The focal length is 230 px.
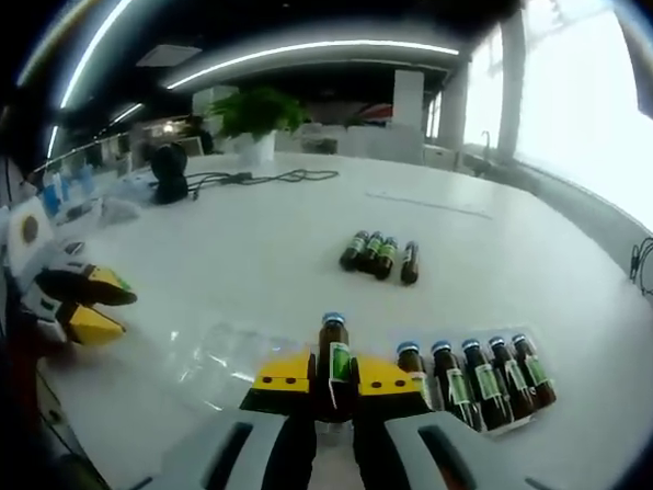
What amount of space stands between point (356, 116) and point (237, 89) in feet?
9.37

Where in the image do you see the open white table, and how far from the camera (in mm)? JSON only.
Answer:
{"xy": [252, 249], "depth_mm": 275}

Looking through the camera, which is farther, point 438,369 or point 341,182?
point 341,182

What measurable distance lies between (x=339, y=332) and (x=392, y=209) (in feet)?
1.09

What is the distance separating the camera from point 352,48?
305.8cm

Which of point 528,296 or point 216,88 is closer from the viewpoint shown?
point 528,296

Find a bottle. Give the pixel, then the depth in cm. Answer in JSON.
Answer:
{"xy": [333, 353], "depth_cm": 9.9}

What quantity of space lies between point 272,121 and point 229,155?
55.0 centimetres

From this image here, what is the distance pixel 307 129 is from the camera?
3.69 metres

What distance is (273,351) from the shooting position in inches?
5.88

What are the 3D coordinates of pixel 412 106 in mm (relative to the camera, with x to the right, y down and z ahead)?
(1764, -2902, 3958)

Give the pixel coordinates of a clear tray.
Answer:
(526,408)

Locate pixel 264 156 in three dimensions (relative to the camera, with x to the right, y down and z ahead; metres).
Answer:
(-0.241, -0.340, 0.819)

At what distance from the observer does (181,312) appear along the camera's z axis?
17.3cm

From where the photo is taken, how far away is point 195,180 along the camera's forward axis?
647mm

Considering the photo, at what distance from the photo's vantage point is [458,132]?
126.42 inches

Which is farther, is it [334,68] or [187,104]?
[187,104]

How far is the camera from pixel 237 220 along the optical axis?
0.35m

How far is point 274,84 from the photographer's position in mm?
4103

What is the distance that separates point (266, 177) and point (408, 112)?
15.294 feet
